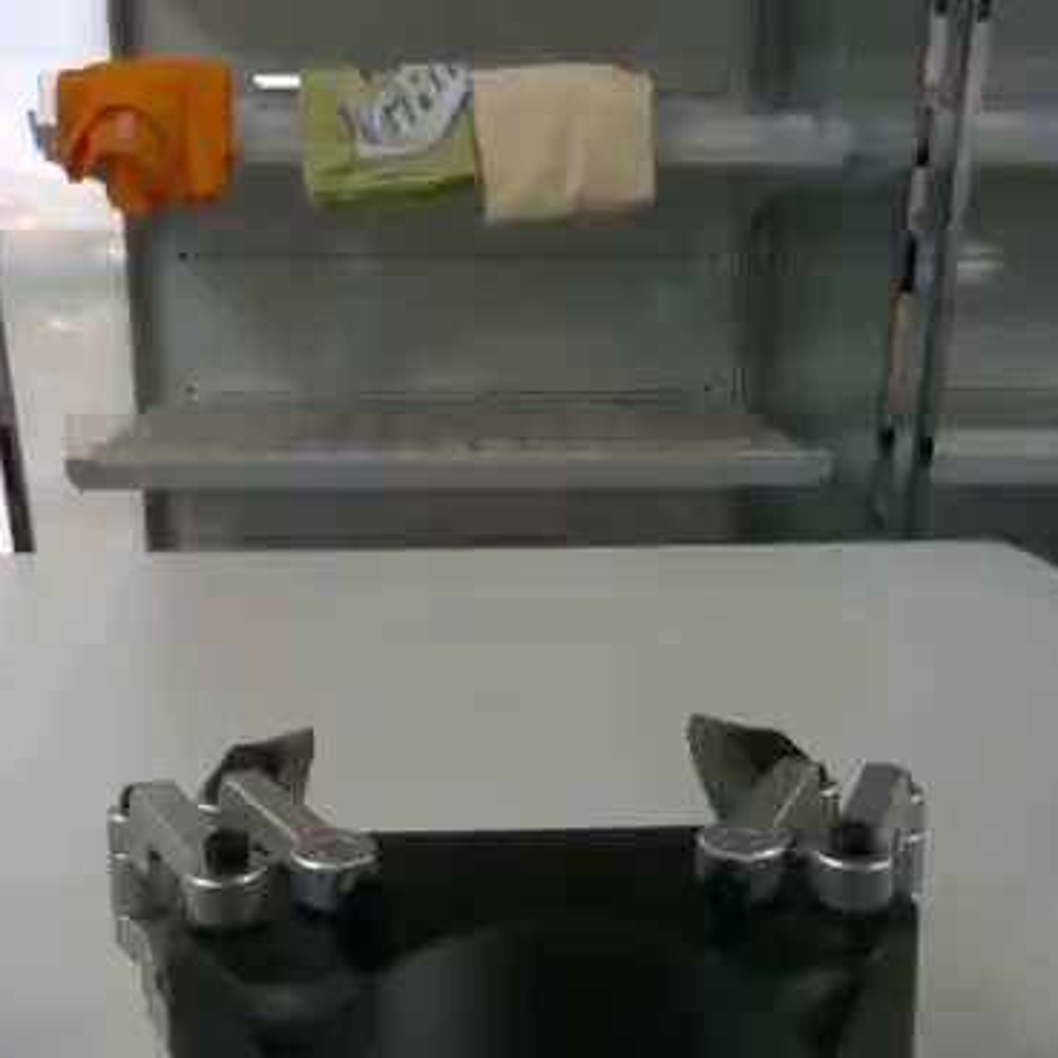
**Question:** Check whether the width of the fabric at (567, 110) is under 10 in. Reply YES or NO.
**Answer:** YES

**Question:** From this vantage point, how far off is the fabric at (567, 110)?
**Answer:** From the viewpoint of this photo, the fabric at (567, 110) is 39.9 in away.

